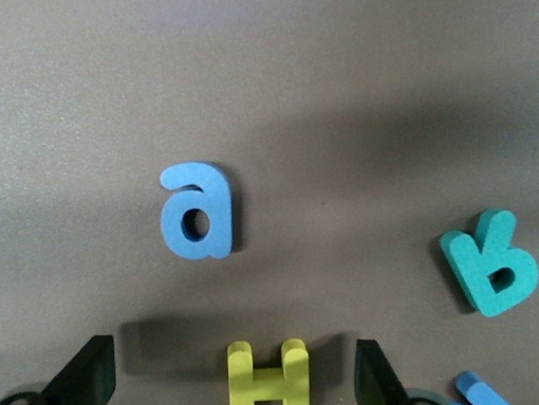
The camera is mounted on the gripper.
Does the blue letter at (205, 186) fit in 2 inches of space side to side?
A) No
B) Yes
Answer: B)
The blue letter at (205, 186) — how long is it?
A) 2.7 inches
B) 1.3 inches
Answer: B)
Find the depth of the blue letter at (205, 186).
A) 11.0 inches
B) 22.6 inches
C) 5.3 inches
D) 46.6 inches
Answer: C)
